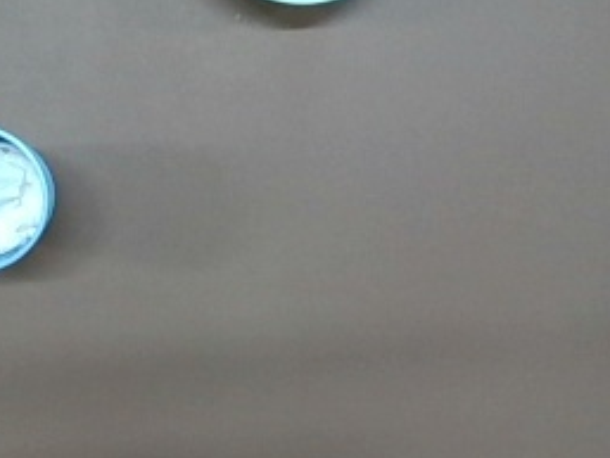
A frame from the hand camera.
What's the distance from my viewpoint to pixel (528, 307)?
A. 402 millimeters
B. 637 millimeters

B. 637 millimeters

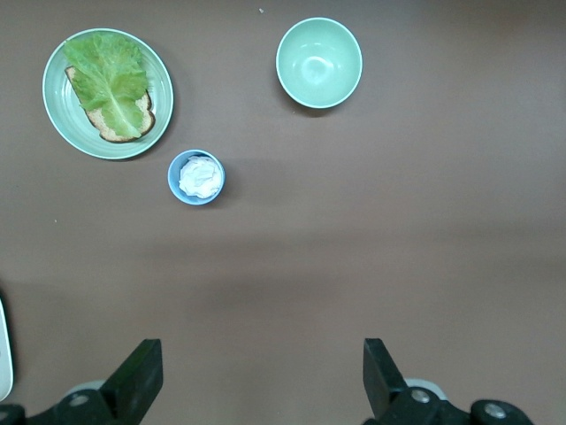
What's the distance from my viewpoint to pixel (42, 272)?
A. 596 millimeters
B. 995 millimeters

A. 596 millimeters

